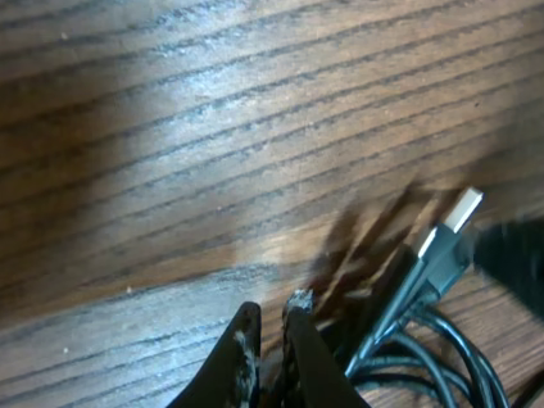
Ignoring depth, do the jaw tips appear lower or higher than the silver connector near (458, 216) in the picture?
Lower
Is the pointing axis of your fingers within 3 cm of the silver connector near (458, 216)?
No
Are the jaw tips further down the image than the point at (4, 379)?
No
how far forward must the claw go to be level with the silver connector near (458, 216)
~4.2 cm
